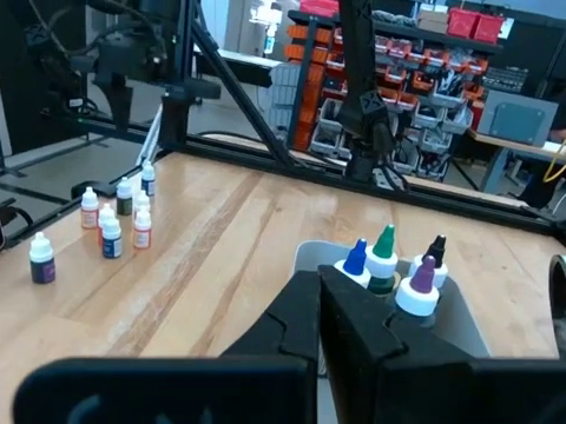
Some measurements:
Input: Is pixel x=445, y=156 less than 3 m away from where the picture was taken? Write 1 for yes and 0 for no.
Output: 1
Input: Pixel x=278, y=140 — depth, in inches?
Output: 27.9 in
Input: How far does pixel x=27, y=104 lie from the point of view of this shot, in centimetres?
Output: 242.2 cm
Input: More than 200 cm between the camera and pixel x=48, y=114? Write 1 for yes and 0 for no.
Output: 0
